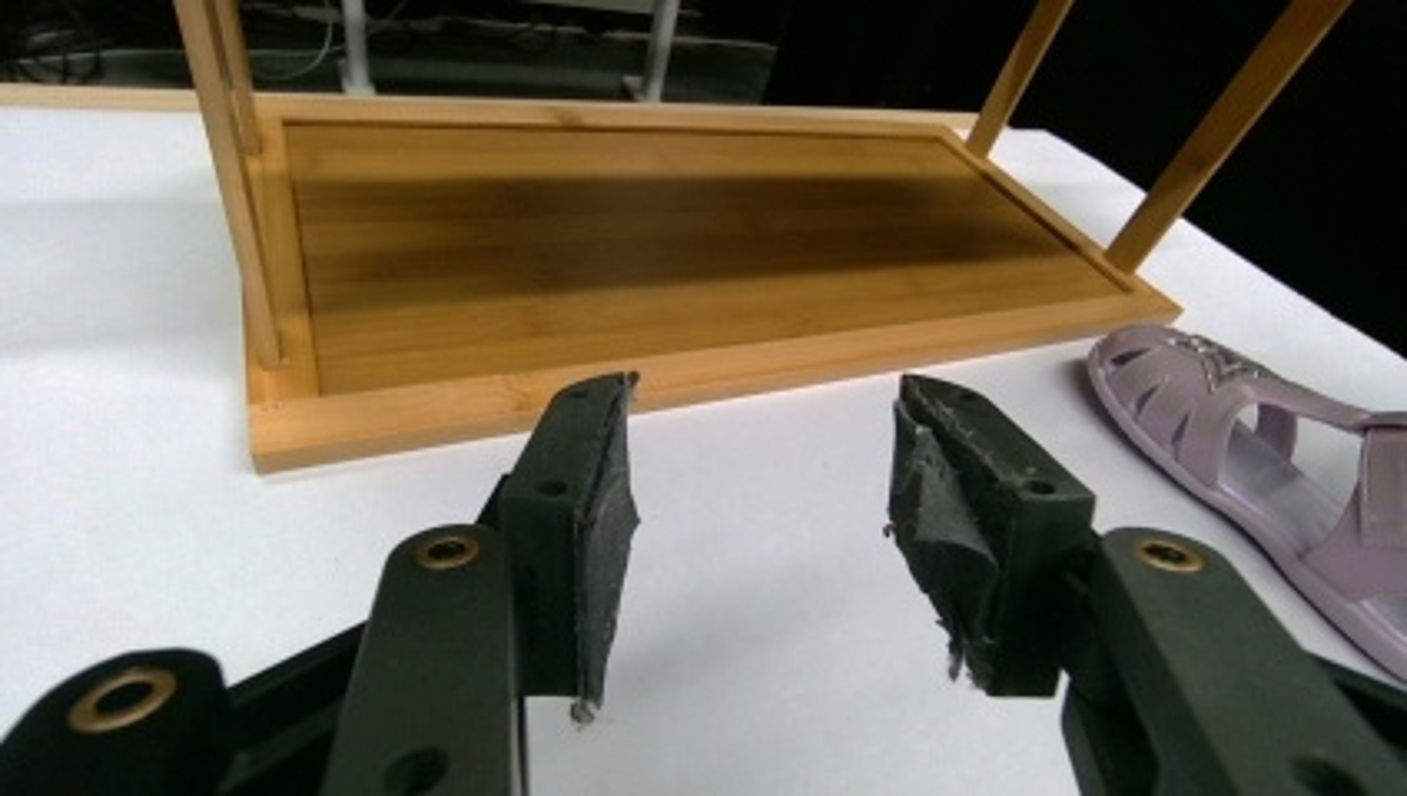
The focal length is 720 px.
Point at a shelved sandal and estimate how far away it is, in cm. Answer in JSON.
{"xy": [1179, 389], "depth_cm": 29.8}
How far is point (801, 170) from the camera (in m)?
0.432
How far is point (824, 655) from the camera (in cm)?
21.3
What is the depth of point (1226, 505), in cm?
29.7
